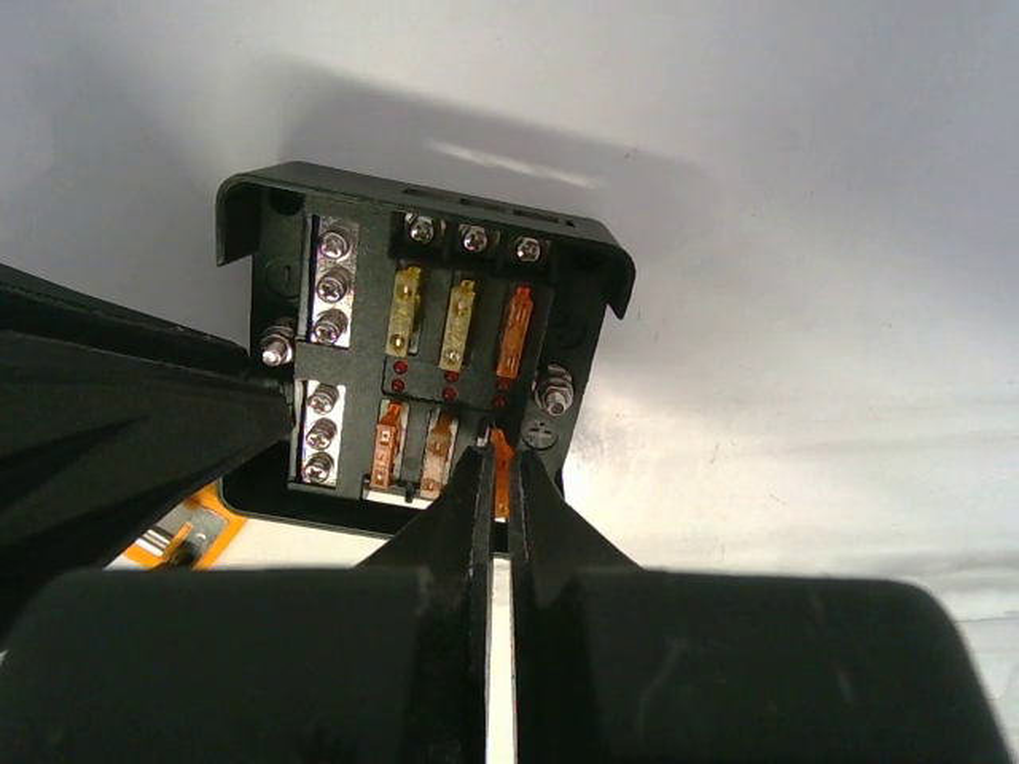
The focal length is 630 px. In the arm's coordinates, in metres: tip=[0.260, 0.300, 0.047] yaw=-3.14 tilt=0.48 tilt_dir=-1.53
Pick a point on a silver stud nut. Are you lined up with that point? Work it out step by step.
Silver stud nut: at (553, 390)
Spot straight below the gripper: (492, 443)
Gap right in the image ≈ 0.015 m
Gap up in the image ≈ 0.013 m
Image right, in the arm's axes = (cos(yaw), sin(yaw)) = (cos(-3.14), sin(-3.14)) = (-1.000, -0.002)
Image up, in the arm's axes = (-sin(yaw), cos(yaw)) = (0.002, -1.000)
Move = gap right * image right + gap up * image up = 0.015 * (-1.000, -0.002) + 0.013 * (0.002, -1.000) = (-0.015, -0.013) m
Goal = tip + move = (0.260, 0.300) + (-0.015, -0.013) = (0.245, 0.287) m
Length of the move = sqrt((-0.015)^2 + (-0.013)^2) = 0.01985 m
Lined up (within 0.02 m)? 0.01985 < 0.02, so yes
